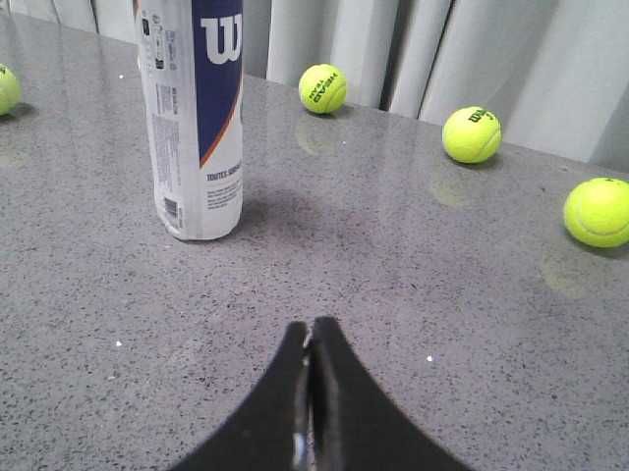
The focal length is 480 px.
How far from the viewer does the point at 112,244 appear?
1.321 feet

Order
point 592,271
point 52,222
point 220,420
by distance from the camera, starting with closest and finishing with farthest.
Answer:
point 220,420 → point 52,222 → point 592,271

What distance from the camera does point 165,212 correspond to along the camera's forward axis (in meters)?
0.400

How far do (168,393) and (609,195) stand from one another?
0.409m

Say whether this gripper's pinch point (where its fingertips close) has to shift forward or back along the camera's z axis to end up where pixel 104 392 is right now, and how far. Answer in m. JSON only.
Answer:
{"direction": "forward", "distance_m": 0.176}

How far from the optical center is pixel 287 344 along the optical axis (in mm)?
98

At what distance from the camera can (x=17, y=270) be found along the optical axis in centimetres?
36.8

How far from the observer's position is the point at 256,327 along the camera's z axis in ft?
1.140

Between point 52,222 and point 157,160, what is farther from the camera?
point 52,222

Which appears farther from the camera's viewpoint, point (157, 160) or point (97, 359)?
point (157, 160)

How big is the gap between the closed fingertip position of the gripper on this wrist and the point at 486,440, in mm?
228

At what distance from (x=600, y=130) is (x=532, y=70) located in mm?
117

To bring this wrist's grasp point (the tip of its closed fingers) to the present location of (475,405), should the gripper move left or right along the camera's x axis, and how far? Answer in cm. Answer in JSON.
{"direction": "right", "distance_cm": 10.2}

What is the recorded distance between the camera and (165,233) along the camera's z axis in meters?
0.423

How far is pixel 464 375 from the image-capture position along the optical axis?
1.092ft

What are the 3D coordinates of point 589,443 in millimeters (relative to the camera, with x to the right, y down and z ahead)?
(171, 135, 300)

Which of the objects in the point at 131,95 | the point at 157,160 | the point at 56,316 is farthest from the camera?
the point at 131,95

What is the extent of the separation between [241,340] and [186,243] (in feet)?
0.384

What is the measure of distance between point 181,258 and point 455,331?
22.4cm

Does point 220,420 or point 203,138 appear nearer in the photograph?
point 220,420

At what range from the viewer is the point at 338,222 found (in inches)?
18.41

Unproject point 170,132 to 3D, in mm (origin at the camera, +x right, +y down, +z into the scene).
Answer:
(-102, -66, 352)

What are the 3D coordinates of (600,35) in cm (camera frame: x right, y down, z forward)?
(34.2, -22.4, 57.8)

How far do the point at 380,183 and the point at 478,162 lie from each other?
0.149m

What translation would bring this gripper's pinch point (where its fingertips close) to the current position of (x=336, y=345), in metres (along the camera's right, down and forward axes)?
(0.002, -0.008, -0.020)

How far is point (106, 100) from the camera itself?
0.638 m

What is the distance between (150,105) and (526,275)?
342 mm
